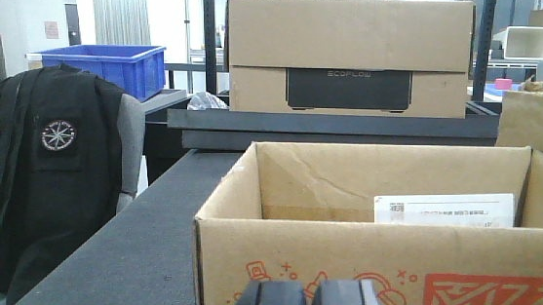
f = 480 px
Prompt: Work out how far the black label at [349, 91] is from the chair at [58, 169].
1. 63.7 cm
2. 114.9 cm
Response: 1

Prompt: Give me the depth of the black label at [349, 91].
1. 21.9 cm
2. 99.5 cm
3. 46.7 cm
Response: 2

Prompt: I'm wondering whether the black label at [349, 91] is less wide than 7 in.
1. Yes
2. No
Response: 1

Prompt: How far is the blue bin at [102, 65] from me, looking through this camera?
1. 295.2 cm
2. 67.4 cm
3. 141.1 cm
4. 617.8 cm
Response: 3

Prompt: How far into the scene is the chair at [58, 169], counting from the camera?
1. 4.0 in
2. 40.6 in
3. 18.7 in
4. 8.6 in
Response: 2

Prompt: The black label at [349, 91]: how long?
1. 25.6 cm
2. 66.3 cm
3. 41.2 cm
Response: 1

